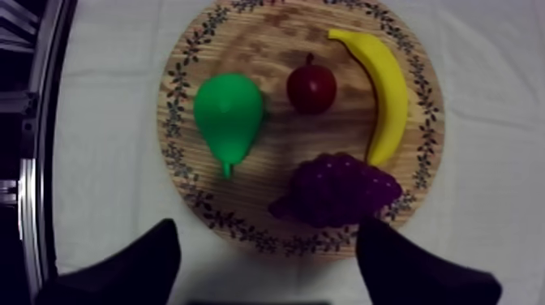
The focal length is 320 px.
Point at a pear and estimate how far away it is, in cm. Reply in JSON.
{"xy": [228, 107], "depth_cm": 25.6}
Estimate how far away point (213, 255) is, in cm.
30.1
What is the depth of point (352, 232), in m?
0.301
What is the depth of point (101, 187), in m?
0.294
